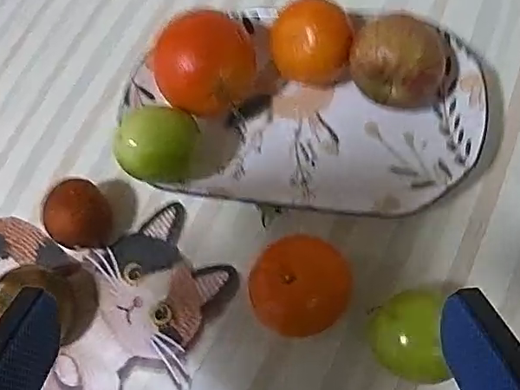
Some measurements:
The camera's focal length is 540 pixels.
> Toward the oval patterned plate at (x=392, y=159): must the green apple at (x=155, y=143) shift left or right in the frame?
right
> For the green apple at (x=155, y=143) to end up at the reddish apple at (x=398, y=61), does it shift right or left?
right
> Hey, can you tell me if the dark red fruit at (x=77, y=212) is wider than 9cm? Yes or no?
no
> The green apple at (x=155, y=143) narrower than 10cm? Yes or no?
yes
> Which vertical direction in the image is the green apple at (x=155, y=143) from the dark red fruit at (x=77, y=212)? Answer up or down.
up
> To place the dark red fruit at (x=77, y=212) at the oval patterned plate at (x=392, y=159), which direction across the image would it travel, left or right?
right
